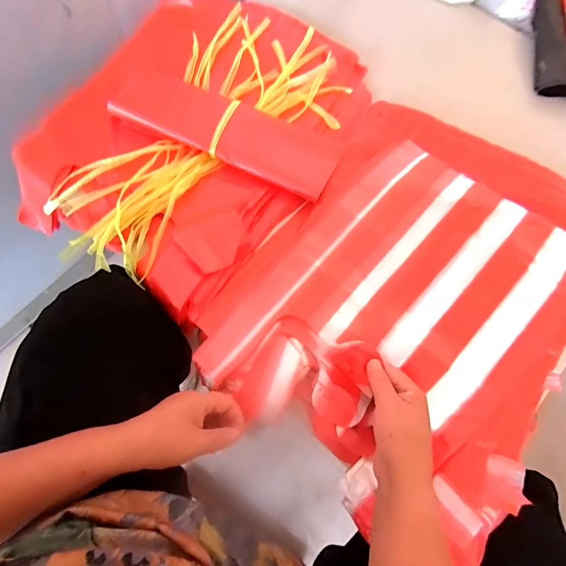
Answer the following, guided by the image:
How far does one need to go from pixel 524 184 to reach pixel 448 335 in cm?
26.1

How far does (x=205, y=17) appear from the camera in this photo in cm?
67.8

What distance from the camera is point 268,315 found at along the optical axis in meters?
0.473

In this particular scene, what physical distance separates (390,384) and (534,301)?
0.753 ft

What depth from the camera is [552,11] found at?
0.710 metres

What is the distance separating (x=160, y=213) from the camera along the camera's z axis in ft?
1.764

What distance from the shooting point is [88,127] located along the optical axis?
0.574 metres

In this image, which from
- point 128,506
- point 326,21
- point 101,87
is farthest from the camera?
point 326,21

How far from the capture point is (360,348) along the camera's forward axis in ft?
1.402

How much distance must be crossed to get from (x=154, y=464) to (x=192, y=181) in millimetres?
382

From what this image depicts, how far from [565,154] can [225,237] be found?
58.7 centimetres

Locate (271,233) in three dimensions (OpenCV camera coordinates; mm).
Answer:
(-19, -73, 562)

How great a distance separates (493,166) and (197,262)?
457 mm

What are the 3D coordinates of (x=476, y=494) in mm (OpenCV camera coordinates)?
(216, 237, 427)

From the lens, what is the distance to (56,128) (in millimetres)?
570

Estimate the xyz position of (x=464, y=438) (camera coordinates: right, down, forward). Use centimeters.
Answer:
(20.6, 17.8, 43.7)

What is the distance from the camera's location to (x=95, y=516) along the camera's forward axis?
30.7 cm

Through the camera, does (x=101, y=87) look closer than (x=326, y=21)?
Yes

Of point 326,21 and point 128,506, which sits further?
point 326,21

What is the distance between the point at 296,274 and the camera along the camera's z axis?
19.17 inches

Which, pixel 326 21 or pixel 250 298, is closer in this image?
pixel 250 298

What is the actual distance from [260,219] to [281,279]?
121 millimetres

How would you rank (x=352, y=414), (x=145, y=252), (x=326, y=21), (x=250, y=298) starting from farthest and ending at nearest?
(x=326, y=21) > (x=145, y=252) > (x=250, y=298) > (x=352, y=414)
